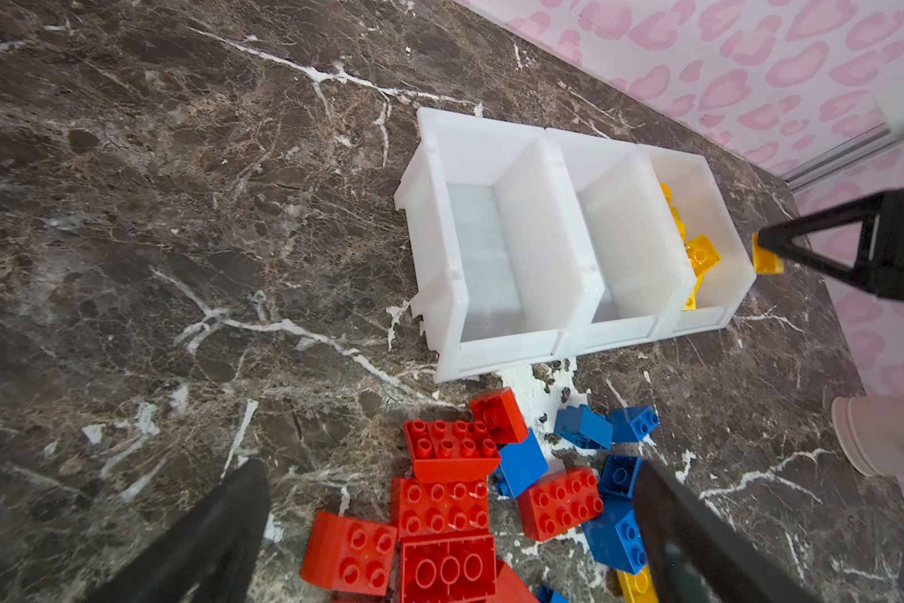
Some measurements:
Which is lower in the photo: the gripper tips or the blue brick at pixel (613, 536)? In the photo, the blue brick at pixel (613, 536) appears lower than the gripper tips.
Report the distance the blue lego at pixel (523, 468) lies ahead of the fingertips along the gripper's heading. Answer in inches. 4.9 in or so.
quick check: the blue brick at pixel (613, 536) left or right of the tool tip The blue brick at pixel (613, 536)? right.
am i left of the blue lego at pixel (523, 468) Yep
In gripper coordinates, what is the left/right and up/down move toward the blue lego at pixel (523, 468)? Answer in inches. To center the blue lego at pixel (523, 468) on the tool axis, the gripper moves 2.2 in right and 6.5 in down.
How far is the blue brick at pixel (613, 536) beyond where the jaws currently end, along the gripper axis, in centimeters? About 10.1 cm.
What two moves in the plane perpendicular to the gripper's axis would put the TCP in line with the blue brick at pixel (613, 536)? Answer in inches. The gripper should go 4.7 in right and 8.0 in down.
